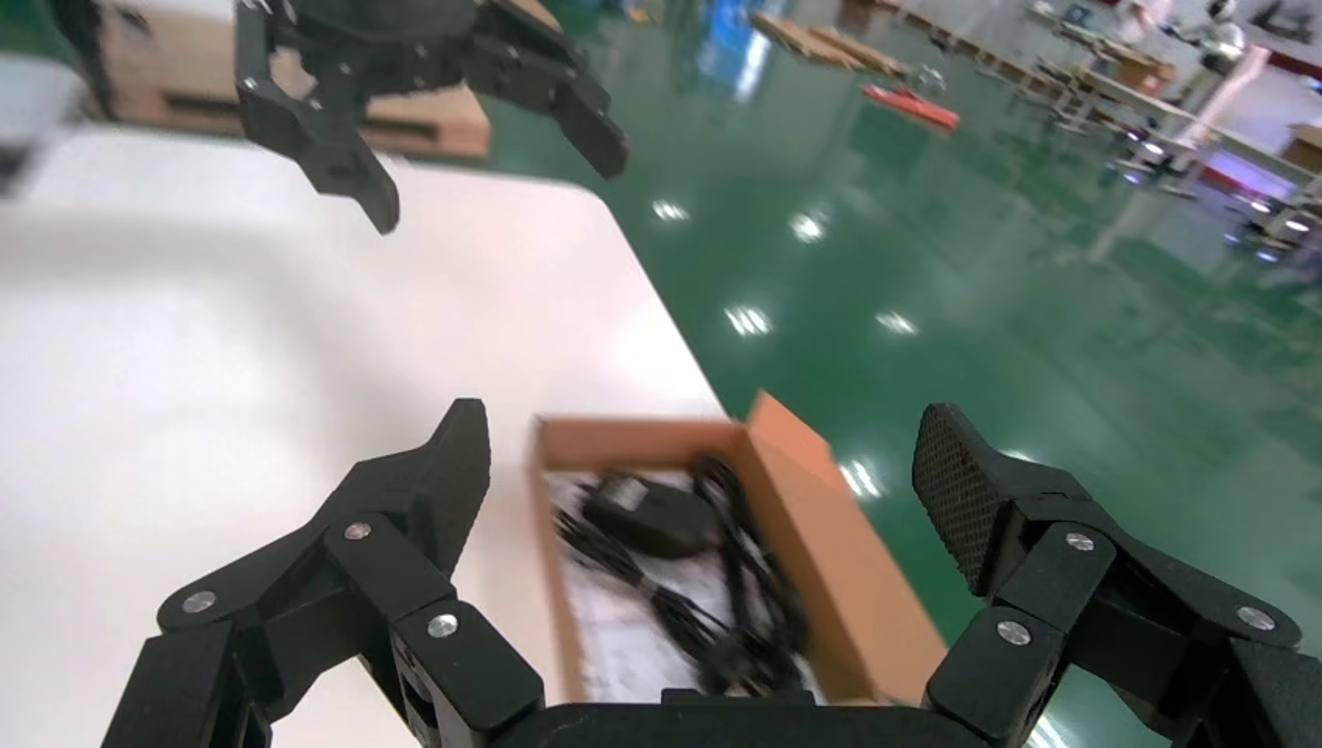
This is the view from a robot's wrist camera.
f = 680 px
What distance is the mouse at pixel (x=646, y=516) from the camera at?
Approx. 48.4 centimeters.
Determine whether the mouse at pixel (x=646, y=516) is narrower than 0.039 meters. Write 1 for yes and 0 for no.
0
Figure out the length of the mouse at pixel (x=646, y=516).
Approx. 10.3 centimeters.
